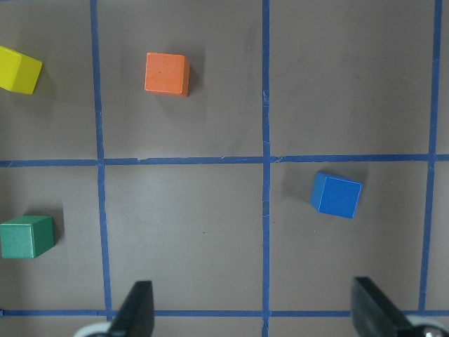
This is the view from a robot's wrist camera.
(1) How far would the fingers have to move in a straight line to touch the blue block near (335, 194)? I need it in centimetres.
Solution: roughly 29.8 cm
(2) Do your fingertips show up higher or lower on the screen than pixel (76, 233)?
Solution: lower
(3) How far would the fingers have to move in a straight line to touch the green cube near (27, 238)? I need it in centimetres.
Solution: roughly 40.9 cm
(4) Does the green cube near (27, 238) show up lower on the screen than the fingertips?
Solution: no
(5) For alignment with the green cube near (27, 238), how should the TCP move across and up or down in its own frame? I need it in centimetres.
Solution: 28.8 cm left, 7.0 cm down
